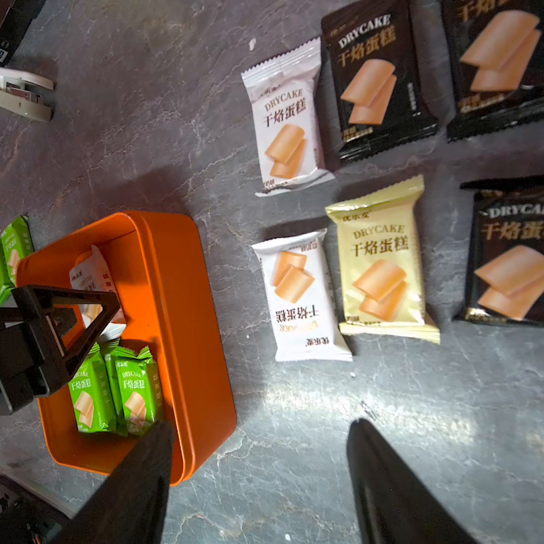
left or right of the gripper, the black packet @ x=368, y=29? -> right
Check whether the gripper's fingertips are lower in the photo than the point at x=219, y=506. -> no
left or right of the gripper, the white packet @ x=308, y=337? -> right
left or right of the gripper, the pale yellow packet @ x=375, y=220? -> right
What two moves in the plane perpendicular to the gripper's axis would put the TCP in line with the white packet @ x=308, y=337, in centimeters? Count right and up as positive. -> (3.4, -4.2)
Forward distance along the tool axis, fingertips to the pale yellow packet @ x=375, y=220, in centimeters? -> 10.8
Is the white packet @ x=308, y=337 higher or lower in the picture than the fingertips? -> higher
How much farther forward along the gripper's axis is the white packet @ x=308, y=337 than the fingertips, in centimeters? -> 10.1
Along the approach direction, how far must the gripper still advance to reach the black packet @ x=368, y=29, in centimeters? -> 14.5
